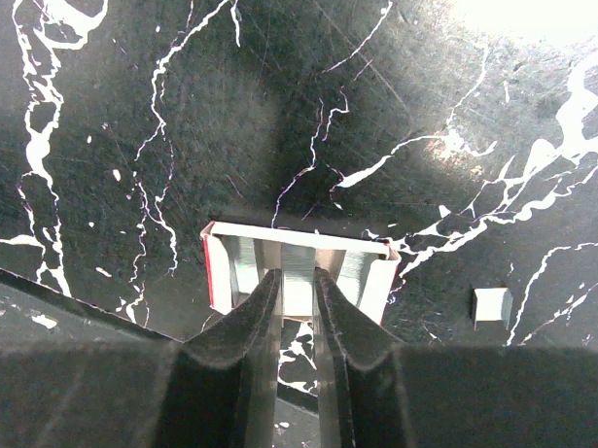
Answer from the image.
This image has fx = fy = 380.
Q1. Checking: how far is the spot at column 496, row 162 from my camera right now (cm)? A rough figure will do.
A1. Approximately 12 centimeters.

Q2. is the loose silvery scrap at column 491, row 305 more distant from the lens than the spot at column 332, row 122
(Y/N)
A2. Y.

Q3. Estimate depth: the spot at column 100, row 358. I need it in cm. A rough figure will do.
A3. Approximately 3 centimeters.

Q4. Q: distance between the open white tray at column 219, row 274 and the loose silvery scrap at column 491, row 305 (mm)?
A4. Approximately 110 millimeters.

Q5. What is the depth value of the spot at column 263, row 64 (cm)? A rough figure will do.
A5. Approximately 12 centimeters.

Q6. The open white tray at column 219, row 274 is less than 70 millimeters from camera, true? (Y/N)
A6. N.

